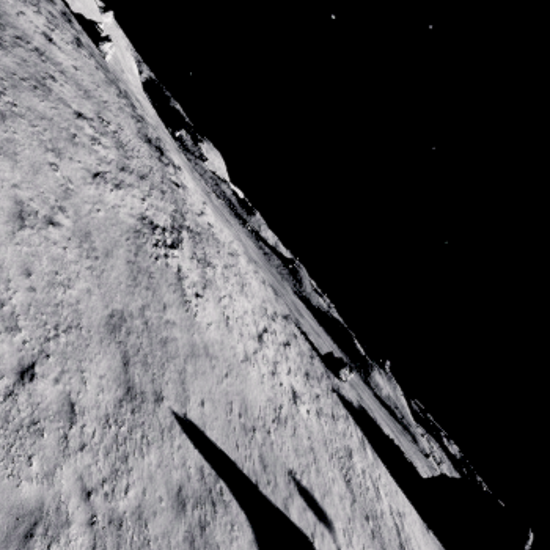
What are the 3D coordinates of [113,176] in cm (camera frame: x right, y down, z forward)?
(-532, -341, 1738)

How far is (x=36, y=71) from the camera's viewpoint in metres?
16.2

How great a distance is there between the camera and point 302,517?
16.3m

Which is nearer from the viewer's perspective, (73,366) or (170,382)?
(73,366)

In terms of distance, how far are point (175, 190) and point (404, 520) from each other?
79.4ft

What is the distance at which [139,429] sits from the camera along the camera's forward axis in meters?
10.8

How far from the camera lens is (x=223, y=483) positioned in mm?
12795

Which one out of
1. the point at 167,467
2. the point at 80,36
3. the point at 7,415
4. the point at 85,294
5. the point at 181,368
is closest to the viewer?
the point at 7,415

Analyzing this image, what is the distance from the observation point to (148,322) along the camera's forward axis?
13.9 metres

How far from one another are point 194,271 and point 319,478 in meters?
9.44

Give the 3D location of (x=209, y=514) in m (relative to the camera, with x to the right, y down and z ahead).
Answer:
(-1.28, 4.94, 11.37)

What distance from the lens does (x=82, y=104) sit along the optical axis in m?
18.7

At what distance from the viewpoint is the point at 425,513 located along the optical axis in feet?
137

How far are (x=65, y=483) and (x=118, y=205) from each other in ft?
33.3

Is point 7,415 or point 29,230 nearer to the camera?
point 7,415

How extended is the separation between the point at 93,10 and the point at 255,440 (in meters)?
82.7

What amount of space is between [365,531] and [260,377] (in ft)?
27.6

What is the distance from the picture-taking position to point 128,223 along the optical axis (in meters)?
16.4

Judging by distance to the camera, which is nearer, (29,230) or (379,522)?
(29,230)

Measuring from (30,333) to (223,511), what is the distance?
5.92 meters

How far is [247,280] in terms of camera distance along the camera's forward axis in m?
29.6

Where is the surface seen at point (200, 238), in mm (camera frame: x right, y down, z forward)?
(-3394, -1885, 24146)

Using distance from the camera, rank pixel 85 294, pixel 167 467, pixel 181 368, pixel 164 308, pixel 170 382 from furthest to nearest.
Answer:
pixel 164 308, pixel 181 368, pixel 170 382, pixel 85 294, pixel 167 467
